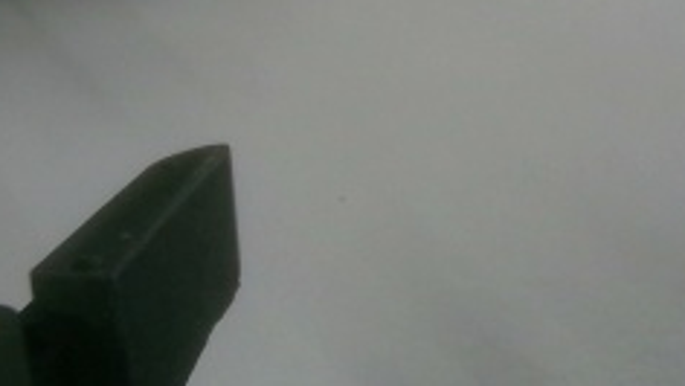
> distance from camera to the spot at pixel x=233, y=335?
around 8.3 inches
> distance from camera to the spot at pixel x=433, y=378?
around 7.5 inches
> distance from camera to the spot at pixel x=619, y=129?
around 9.1 inches
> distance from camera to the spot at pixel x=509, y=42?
around 10.6 inches
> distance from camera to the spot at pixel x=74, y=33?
around 12.6 inches
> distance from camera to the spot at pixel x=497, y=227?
around 8.5 inches
